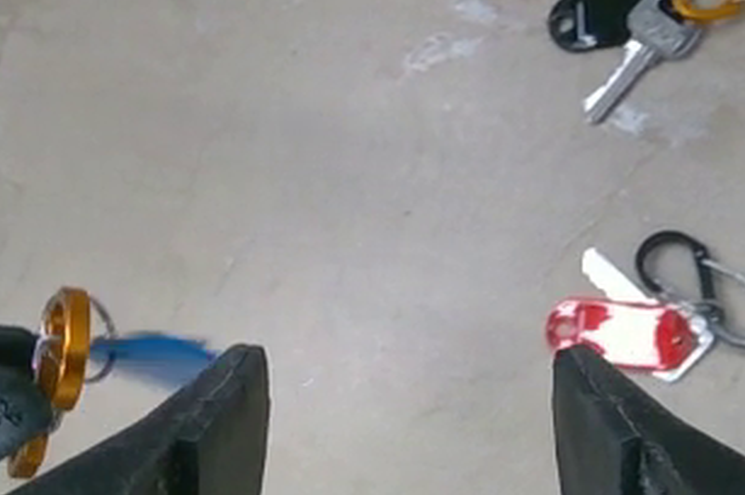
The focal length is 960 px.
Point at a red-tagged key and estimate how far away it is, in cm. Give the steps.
Position in the image: (661, 338)
Edge pixels: (552, 310), (704, 352)
Span in the image = sqrt((704 - 552)**2 + (352 - 310)**2) = 158 px
Actual span ~ 5.3 cm
Depth = focal length * actual span / span in the image = 960 * 5.3 / 158 = 32.2 cm
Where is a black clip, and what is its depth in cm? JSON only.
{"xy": [704, 302], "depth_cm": 30.8}
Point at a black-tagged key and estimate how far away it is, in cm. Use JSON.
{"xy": [586, 20], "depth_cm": 34.3}
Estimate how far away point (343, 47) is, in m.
0.386
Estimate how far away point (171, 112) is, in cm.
41.6
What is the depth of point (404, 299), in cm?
35.7
